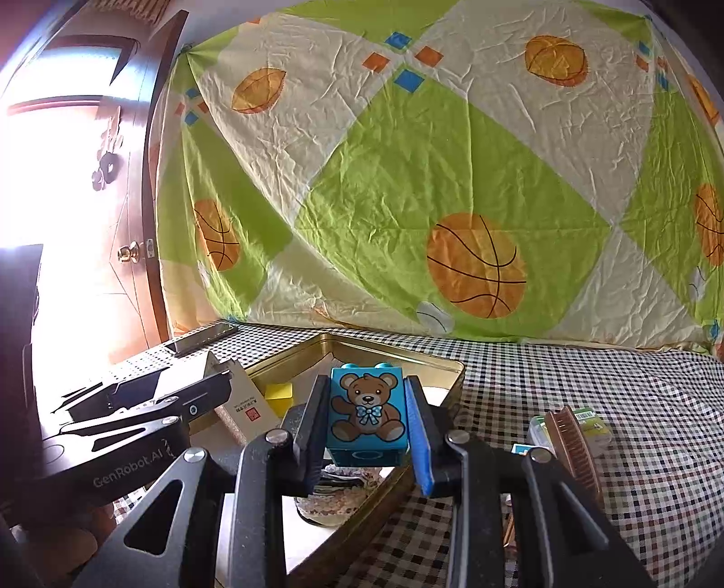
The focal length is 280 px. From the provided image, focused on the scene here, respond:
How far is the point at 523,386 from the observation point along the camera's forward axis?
0.972 feet

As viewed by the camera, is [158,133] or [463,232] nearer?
[463,232]

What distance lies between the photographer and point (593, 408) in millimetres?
224

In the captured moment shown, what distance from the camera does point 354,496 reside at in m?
0.146

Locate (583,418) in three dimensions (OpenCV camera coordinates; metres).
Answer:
(0.203, 0.100, 0.186)

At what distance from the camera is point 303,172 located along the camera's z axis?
41.8 cm

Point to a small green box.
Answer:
(593, 425)

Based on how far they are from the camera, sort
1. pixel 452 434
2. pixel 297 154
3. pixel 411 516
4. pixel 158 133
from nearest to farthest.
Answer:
1. pixel 452 434
2. pixel 411 516
3. pixel 297 154
4. pixel 158 133

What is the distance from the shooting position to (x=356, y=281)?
46.9 cm

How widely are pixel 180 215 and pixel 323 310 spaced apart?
0.445 meters

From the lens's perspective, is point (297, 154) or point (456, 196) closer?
point (456, 196)

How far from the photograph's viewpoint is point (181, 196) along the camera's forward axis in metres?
0.531

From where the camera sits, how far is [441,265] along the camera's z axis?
0.396 m

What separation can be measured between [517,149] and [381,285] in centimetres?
31.0

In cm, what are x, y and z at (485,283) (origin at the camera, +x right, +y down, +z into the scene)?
(17.7, -4.1, 38.1)

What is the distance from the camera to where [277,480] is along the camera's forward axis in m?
0.060

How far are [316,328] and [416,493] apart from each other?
1.303ft

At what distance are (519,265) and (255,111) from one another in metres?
0.545

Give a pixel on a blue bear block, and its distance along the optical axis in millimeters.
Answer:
(365, 414), 101 millimeters
